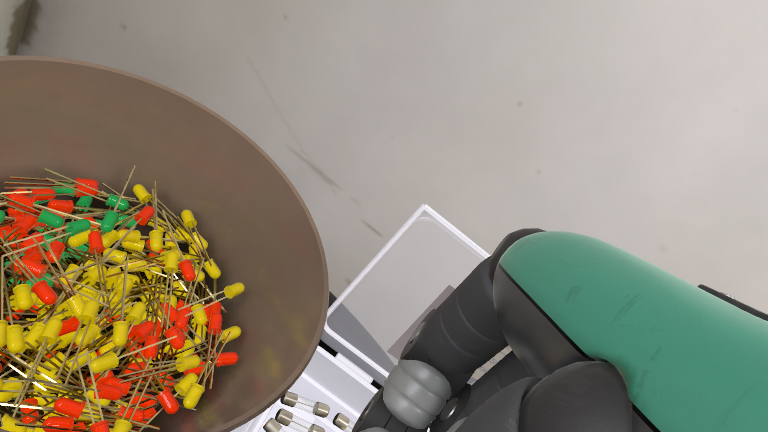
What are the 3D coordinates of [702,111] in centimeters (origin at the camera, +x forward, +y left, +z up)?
(33.3, -18.0, 5.9)

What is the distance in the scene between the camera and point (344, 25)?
37.1cm

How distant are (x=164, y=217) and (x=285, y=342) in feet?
0.274

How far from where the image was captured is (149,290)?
9.13 inches

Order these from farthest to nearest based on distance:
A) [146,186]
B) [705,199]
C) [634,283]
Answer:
[705,199]
[146,186]
[634,283]

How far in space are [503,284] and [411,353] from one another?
0.066 metres

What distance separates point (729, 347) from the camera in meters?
0.082

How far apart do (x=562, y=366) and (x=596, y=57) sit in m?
0.272

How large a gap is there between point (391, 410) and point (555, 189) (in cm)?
23.2

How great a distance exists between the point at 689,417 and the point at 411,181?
341 mm

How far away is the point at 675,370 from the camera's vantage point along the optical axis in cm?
8.3

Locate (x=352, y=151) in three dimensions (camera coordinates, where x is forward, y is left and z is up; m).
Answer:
(0.415, 0.022, 0.045)

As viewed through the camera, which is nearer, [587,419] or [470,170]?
[587,419]

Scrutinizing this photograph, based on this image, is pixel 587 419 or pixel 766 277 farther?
pixel 766 277

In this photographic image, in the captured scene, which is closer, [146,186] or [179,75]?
[146,186]

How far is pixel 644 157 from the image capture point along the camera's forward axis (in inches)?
13.99

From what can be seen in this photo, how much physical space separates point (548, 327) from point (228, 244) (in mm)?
188

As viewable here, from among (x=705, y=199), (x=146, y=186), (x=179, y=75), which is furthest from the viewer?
(x=179, y=75)

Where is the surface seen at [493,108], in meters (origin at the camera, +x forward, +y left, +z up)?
(0.369, -0.069, 0.067)

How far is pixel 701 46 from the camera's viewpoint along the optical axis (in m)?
0.317

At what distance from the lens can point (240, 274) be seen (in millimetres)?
267

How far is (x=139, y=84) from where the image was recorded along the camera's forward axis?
0.798 ft

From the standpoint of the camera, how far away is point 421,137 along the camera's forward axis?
1.291 ft
